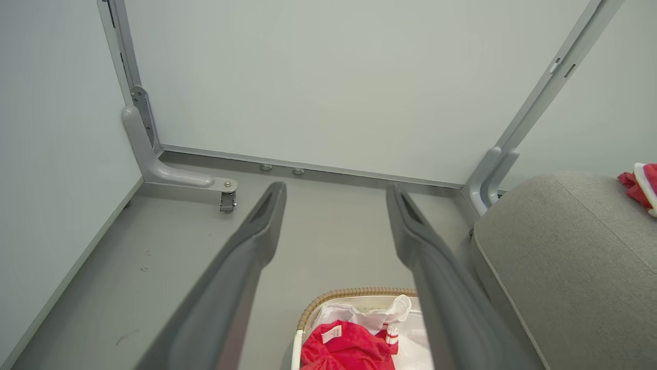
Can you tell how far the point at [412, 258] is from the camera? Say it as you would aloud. three inches
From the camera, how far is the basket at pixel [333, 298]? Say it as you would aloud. fifteen inches
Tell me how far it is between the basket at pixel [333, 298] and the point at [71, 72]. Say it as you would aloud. twenty inches
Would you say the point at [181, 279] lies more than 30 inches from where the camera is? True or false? false
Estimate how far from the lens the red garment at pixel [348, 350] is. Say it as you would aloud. fifteen inches
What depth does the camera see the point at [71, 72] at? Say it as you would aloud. thirteen inches
